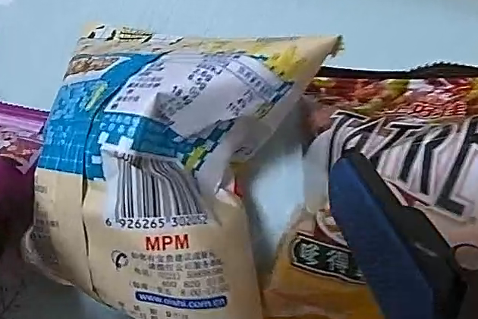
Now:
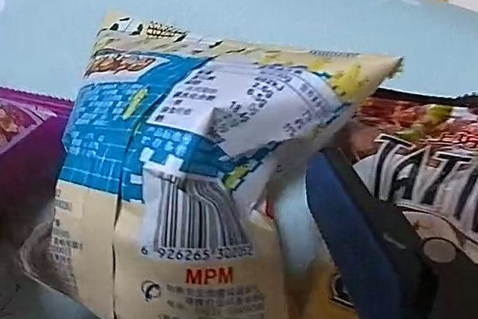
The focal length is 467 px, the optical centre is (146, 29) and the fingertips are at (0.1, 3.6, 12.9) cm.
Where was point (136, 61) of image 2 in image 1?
[103, 62]
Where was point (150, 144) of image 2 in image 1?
[106, 128]
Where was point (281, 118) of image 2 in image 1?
[223, 99]
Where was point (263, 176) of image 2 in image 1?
[223, 156]
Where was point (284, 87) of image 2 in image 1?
[223, 71]
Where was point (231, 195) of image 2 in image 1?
[193, 174]
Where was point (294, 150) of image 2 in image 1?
[254, 131]
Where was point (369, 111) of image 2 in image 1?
[331, 91]
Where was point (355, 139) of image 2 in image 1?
[315, 117]
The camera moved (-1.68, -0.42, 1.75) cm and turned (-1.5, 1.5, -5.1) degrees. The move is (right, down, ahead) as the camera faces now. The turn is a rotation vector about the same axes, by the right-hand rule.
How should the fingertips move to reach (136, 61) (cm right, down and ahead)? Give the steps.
Same point in image 1: (103, 62)
Lens distortion: small
With the camera's turn undone = (103, 62) rotated by (1.5, -1.5, 5.1) degrees = (88, 45)
Disparity in x = 88 - 136 = -48 px
Pixels from centre = 88 - 146 = -58 px
Depth = (focal length * move right - pixels from centre * move ahead) / disparity = (467 * (-1.68) - (-58) * 1.75) / (-48) = (-784.56 - (-101.5)) / (-48) = -683.06 / (-48) = 14.2 cm
Right of the camera = (x - centre x) * depth / focal length = (136 - 146) * 14.2 / 467 = -0.3 cm
Down from the camera = (y - centre y) * depth / focal length = (61 - 29) * 14.2 / 467 = 1.0 cm
Offset = (right, down, depth) - fingertips = (-0.3, 1.0, 14.2) - (0.1, 3.6, 12.9) = (-0.4, -2.6, 1.3) cm
Between the fingers? no
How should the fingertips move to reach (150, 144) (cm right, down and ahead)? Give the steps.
Same point in image 1: (106, 128)
Lens distortion: small
With the camera's turn undone = (106, 128) rotated by (1.5, -1.5, 5.1) degrees = (86, 111)
Disparity in x = 86 - 150 = -64 px
Pixels from centre = 86 - 146 = -60 px
Depth = (focal length * move right - pixels from centre * move ahead) / disparity = (467 * (-1.68) - (-60) * 1.75) / (-64) = (-784.56 - (-105)) / (-64) = -679.56 / (-64) = 10.6 cm
Right of the camera = (x - centre x) * depth / focal length = (150 - 146) * 10.6 / 467 = 0.1 cm
Down from the camera = (y - centre y) * depth / focal length = (144 - 29) * 10.6 / 467 = 2.6 cm
Offset = (right, down, depth) - fingertips = (0.1, 2.6, 10.6) - (0.1, 3.6, 12.9) = (0.0, -1.0, -2.3) cm
Between the fingers? maybe
